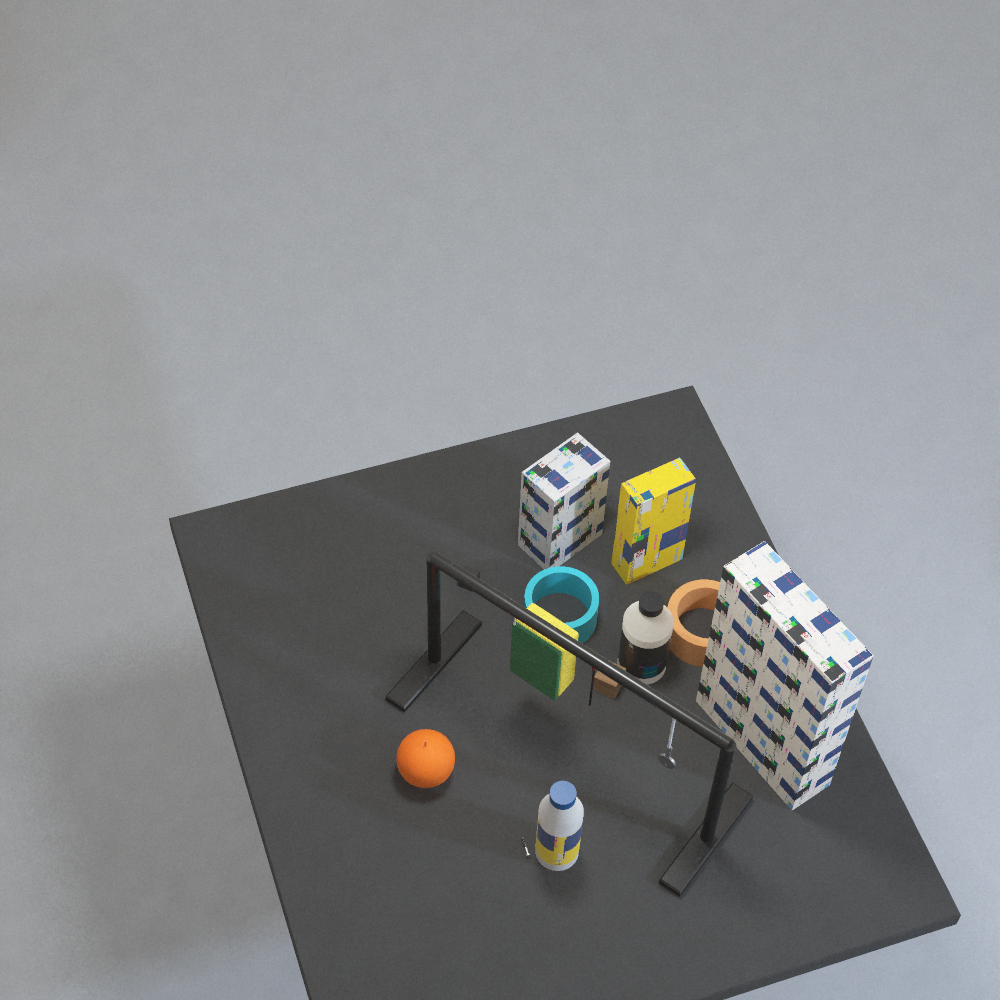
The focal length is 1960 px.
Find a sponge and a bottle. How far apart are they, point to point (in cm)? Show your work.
Sponge: at (542, 656), depth ≈ 227.6 cm
Bottle: at (646, 638), depth ≈ 237.9 cm
Gap across the image ≈ 12.9 cm
Depth gap = 237.9 − 227.6 = 10.3 cm
Straight-line distance = √(gap across the image² + depth gap²) = √(12.9² + 10.3²) = 16.5 cm
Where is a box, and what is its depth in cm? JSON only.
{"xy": [563, 502], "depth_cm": 244.6}
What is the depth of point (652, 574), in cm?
256.1
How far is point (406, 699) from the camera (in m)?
2.429
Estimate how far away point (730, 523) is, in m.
2.612
